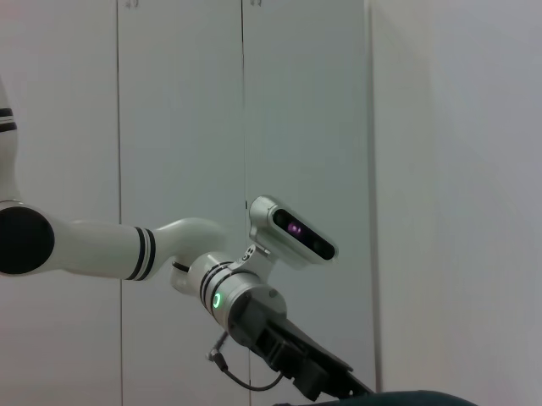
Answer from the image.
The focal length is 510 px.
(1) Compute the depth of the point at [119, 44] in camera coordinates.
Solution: 1.445 m
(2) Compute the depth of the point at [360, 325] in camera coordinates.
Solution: 1.435 m
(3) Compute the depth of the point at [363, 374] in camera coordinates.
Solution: 1.438 m
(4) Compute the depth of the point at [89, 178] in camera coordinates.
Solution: 1.456 m
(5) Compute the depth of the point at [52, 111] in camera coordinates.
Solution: 1.451 m
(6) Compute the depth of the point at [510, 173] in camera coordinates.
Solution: 0.807 m
